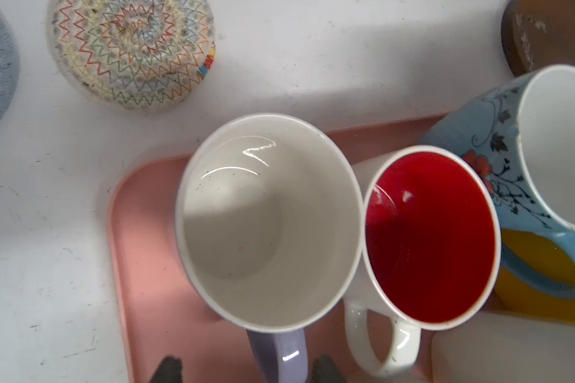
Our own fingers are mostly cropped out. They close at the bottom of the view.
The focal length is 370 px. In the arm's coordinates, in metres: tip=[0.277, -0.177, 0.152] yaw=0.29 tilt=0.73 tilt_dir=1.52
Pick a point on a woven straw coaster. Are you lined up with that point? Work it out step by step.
Woven straw coaster: at (131, 30)
Spot straight below the gripper: (179, 299)
Offset right in the image ≈ -0.038 m
Offset up in the image ≈ 0.160 m
Image right, in the arm's axes = (cos(yaw), sin(yaw)) = (cos(0.29), sin(0.29)) = (0.958, 0.286)
Image up, in the arm's axes = (-sin(yaw), cos(yaw)) = (-0.286, 0.958)
Move = offset right × image right + offset up × image up = -0.038 × (0.958, 0.286) + 0.160 × (-0.286, 0.958) = (-0.082, 0.142) m
New position = tip + move = (0.277, -0.177) + (-0.082, 0.142) = (0.195, -0.035) m
Length of the move = √((-0.082)² + 0.142²) = 0.164 m
Lined up (within 0.02 m)? 0.164 ≥ 0.02, so no
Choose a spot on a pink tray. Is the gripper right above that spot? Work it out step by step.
Pink tray: at (171, 323)
Spot straight below the gripper: (179, 299)
Offset right in the image ≈ -0.005 m
Offset up in the image ≈ -0.012 m
Image right, in the arm's axes = (cos(yaw), sin(yaw)) = (cos(0.29), sin(0.29)) = (0.958, 0.286)
Image up, in the arm's axes = (-sin(yaw), cos(yaw)) = (-0.286, 0.958)
Move = offset right × image right + offset up × image up = -0.005 × (0.958, 0.286) + (-0.012) × (-0.286, 0.958) = (-0.001, -0.013) m
New position = tip + move = (0.277, -0.177) + (-0.001, -0.013) = (0.276, -0.190) m
Length of the move = √((-0.001)² + (-0.013)²) = 0.013 m
Lined up (within 0.02 m)? 0.013 < 0.02, so yes
